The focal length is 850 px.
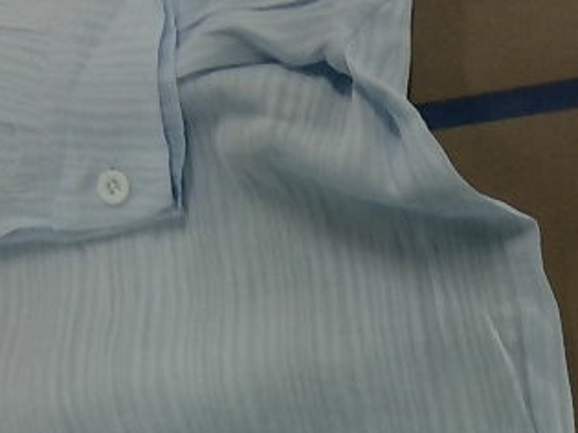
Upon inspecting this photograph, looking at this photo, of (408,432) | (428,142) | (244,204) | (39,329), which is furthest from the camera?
(39,329)

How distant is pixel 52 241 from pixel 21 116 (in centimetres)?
4.8

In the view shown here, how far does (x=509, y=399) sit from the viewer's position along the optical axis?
269 mm

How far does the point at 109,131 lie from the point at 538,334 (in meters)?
0.172

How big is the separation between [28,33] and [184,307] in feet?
0.402

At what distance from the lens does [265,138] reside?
0.296m

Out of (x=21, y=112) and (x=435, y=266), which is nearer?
(x=435, y=266)

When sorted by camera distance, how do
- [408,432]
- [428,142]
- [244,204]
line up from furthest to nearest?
[244,204], [408,432], [428,142]

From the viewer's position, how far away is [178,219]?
320mm

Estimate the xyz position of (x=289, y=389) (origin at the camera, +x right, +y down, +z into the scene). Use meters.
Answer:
(0.000, 0.061, 0.295)

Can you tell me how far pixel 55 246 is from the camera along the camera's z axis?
13.23 inches

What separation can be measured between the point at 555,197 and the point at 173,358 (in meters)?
0.147

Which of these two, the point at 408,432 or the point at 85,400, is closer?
the point at 408,432

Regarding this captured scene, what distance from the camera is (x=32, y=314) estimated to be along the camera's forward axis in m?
0.334

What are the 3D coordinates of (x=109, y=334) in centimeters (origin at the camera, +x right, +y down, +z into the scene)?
(-6.6, 4.4, 32.2)

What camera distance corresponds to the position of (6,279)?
0.341 metres

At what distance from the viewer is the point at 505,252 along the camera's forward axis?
0.276 meters

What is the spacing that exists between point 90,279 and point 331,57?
124 mm

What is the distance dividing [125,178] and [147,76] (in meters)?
0.038

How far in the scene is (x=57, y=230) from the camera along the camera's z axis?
1.099ft

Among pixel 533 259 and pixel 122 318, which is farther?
pixel 122 318

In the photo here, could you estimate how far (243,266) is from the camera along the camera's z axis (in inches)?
12.15

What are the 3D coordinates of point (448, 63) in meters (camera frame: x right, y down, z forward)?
(0.055, -0.053, 0.294)
